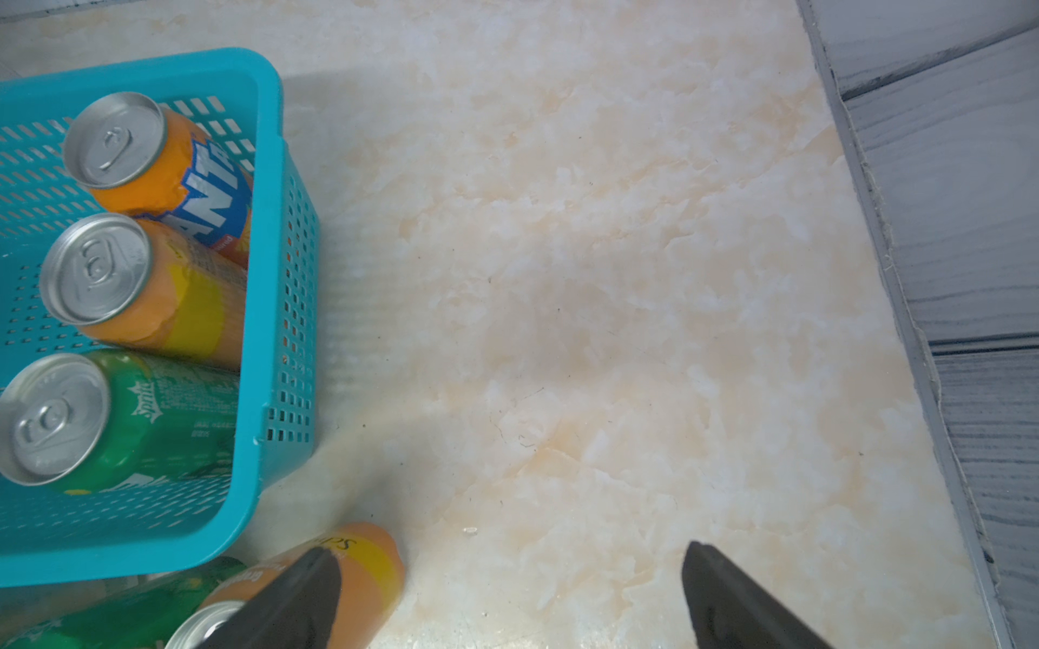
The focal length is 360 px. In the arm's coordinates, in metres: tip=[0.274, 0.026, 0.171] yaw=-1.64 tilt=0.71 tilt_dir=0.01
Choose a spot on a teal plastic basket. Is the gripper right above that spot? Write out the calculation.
Teal plastic basket: at (160, 528)
Going straight down, the gripper lands at: (529, 481)
Offset right in the picture ≈ -0.174 m
Offset up in the picture ≈ -0.013 m
Picture right, in the arm's axes = (cos(yaw), sin(yaw)) = (cos(-1.64), sin(-1.64)) = (-0.069, -0.998)
Picture up, in the arm's axes = (-sin(yaw), cos(yaw)) = (0.998, -0.069)
Move = offset right · picture right + offset up · picture up = -0.174 · (-0.069, -0.998) + (-0.013) · (0.998, -0.069) = (-0.001, 0.175) m
Target = tip + move = (0.274, 0.026) + (-0.001, 0.175) = (0.273, 0.201) m
Distance to move = √((-0.001)² + 0.175²) = 0.175 m
Lined up (within 0.02 m)? 0.175 ≥ 0.02, so no
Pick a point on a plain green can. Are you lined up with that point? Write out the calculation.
Plain green can: at (110, 417)
Going straight down, the gripper lands at: (529, 481)
Offset right in the picture ≈ -0.182 m
Offset up in the picture ≈ 0.035 m
Picture right, in the arm's axes = (cos(yaw), sin(yaw)) = (cos(-1.64), sin(-1.64)) = (-0.069, -0.998)
Picture up, in the arm's axes = (-sin(yaw), cos(yaw)) = (0.998, -0.069)
Move = offset right · picture right + offset up · picture up = -0.182 · (-0.069, -0.998) + 0.035 · (0.998, -0.069) = (0.047, 0.179) m
Target = tip + move = (0.274, 0.026) + (0.047, 0.179) = (0.321, 0.205) m
Distance to move = √(0.047² + 0.179²) = 0.185 m
Lined up (within 0.02 m)? 0.185 ≥ 0.02, so no
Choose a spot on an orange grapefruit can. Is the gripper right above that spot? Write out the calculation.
Orange grapefruit can: at (362, 546)
Going straight down, the gripper lands at: (529, 481)
Offset right in the picture ≈ -0.097 m
Offset up in the picture ≈ -0.031 m
Picture right, in the arm's axes = (cos(yaw), sin(yaw)) = (cos(-1.64), sin(-1.64)) = (-0.069, -0.998)
Picture up, in the arm's axes = (-sin(yaw), cos(yaw)) = (0.998, -0.069)
Move = offset right · picture right + offset up · picture up = -0.097 · (-0.069, -0.998) + (-0.031) · (0.998, -0.069) = (-0.024, 0.099) m
Target = tip + move = (0.274, 0.026) + (-0.024, 0.099) = (0.250, 0.125) m
Distance to move = √((-0.024)² + 0.099²) = 0.102 m
Lined up (within 0.02 m)? 0.102 ≥ 0.02, so no
